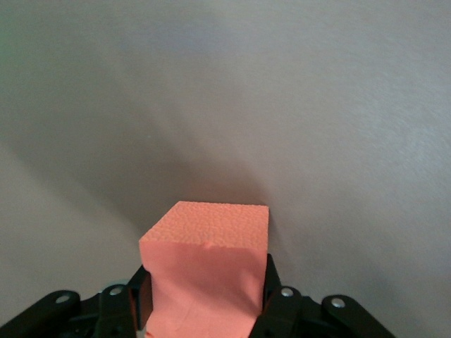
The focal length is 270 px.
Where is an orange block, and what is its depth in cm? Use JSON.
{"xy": [204, 253], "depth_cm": 12.2}
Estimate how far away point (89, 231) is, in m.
0.20
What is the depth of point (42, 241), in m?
0.21
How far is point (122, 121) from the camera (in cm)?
17.0
